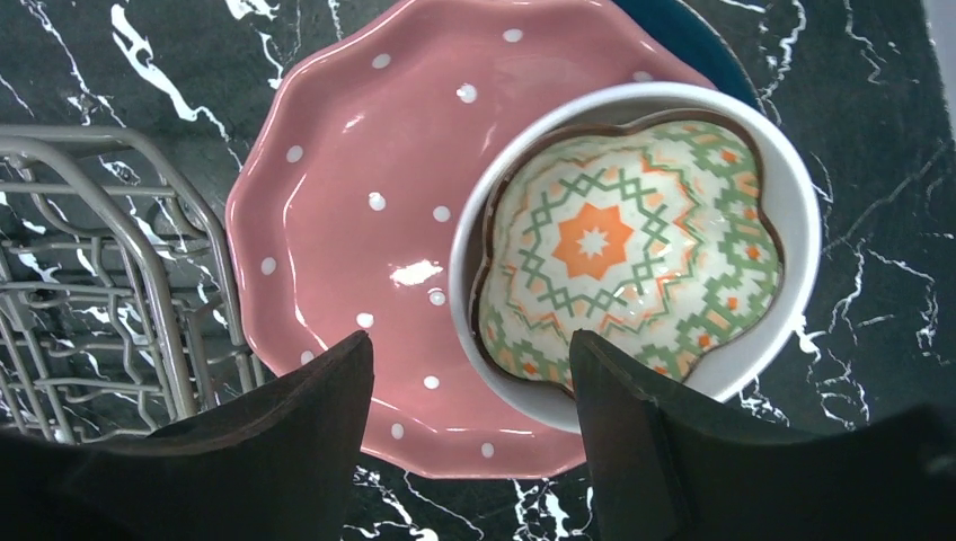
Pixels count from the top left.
the white bowl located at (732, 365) left-right relation to gripper ... right
left or right from the jaws to the pink speckled plate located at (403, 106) ... left
